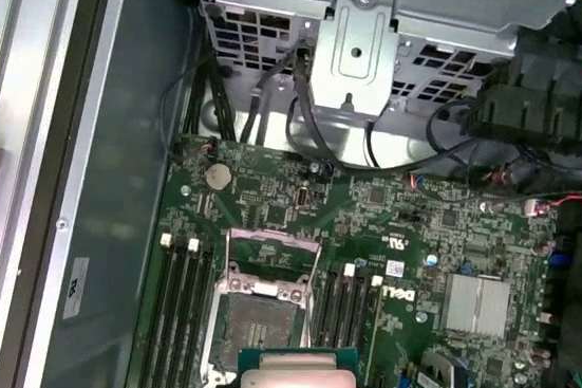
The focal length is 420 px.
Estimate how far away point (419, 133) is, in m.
0.342
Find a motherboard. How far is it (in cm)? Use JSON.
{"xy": [279, 252], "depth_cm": 32.1}
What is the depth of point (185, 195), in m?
0.323
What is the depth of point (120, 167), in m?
0.238
